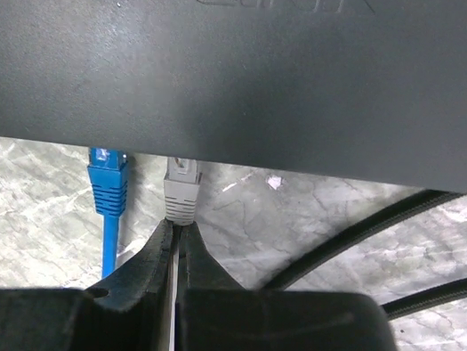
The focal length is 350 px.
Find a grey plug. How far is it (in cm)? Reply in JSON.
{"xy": [182, 191], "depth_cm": 13.0}
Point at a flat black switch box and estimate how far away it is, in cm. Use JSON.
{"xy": [202, 62], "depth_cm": 9.7}
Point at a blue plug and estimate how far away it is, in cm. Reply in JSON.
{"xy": [109, 182], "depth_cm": 13.3}
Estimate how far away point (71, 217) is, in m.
0.16
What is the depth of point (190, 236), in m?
0.12
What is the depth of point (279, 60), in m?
0.09
